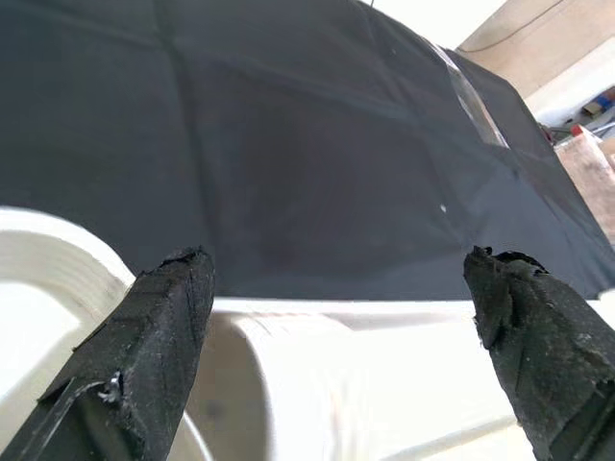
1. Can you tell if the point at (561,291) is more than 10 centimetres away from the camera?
no
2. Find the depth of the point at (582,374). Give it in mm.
64 millimetres
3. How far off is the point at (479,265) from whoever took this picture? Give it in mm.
99 millimetres
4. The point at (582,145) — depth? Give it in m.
0.912 metres
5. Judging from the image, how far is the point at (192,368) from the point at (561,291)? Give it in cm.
8.1 centimetres
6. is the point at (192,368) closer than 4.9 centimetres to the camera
no
